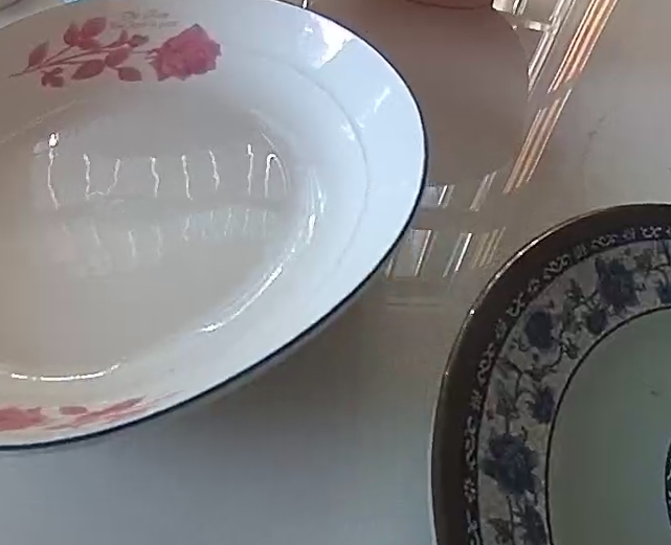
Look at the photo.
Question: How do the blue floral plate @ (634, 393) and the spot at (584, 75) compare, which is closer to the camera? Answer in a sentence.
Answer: That would be the blue floral plate @ (634, 393).

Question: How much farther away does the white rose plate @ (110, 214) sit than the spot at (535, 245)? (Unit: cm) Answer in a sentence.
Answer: Depth difference is 3.1 cm.

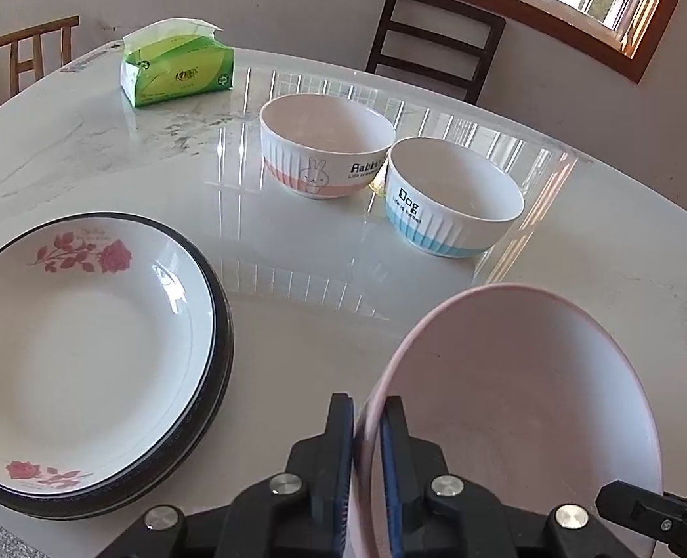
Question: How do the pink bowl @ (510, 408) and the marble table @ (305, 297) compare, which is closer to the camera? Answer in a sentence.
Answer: That would be the pink bowl.

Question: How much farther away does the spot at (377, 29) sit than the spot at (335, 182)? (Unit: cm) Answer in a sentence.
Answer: Depth difference is 67.9 cm.

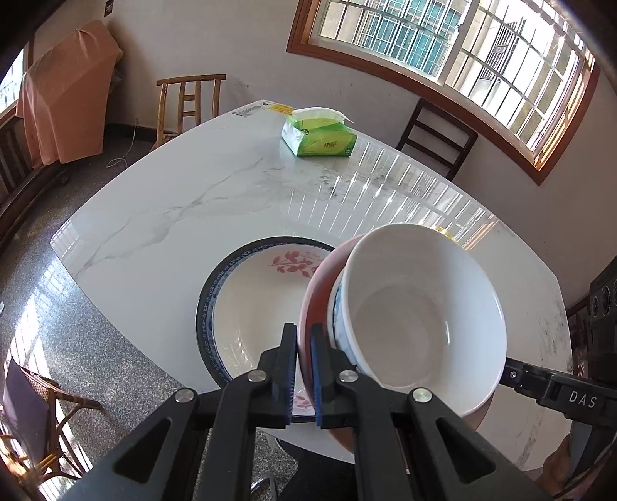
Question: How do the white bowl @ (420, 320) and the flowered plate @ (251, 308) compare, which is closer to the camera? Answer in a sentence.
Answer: That would be the white bowl.

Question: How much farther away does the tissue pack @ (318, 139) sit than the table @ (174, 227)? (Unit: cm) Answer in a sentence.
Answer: Depth difference is 13.0 cm.

